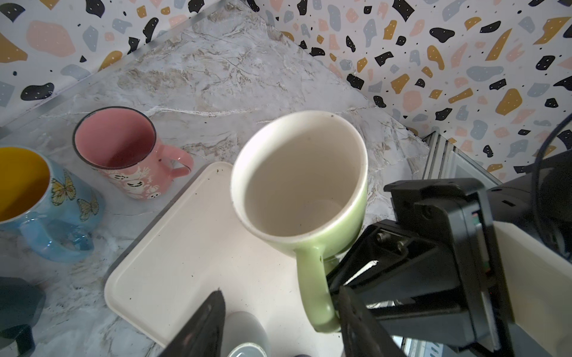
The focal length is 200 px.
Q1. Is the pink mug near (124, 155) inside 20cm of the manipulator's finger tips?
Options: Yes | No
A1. No

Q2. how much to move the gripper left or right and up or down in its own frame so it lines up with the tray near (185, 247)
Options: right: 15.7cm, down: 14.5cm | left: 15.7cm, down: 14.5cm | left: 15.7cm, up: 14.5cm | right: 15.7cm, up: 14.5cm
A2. left: 15.7cm, down: 14.5cm

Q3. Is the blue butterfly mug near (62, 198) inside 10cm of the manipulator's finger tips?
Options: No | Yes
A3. No

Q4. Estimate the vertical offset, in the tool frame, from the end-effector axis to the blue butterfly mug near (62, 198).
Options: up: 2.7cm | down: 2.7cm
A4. down: 2.7cm

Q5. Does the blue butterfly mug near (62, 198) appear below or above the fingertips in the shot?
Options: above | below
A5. above

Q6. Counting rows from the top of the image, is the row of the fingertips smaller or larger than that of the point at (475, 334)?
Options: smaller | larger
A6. smaller

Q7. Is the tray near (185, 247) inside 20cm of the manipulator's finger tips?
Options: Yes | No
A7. No

